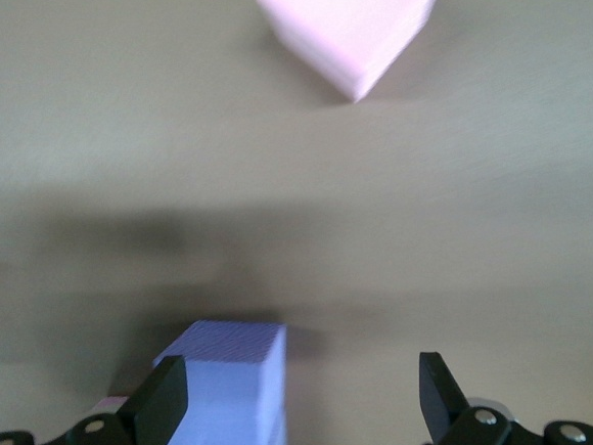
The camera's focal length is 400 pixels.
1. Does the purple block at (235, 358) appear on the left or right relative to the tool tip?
Left.
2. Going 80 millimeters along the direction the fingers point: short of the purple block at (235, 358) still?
No.
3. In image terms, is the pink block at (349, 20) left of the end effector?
No.
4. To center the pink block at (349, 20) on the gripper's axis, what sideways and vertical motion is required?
Right by 20 millimeters, up by 148 millimeters.
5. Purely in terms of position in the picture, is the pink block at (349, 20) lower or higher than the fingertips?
Higher.
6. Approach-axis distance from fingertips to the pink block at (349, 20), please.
39 millimeters.
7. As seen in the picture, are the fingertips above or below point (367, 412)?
Above.
